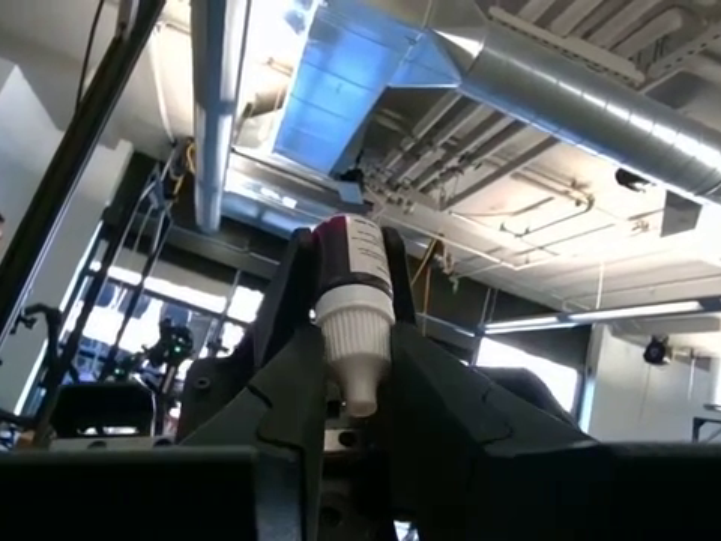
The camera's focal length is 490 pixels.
Q1. Would the small bottle go between two walls 3cm apart? Answer yes or no.
A1. Yes.

Q2. what is distance of the small bottle to the camera
Measure in cm. Digits only.
A2. 10

